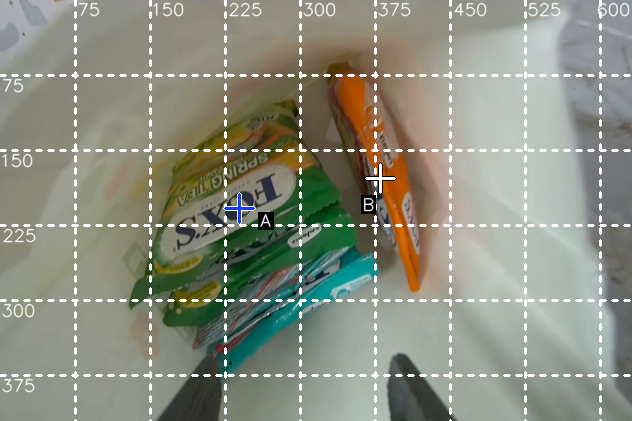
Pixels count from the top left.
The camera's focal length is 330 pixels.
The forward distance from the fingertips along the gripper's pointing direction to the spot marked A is 12 cm.
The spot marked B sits 13 cm from the gripper's fingertips.
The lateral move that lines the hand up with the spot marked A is 4 cm to the left.
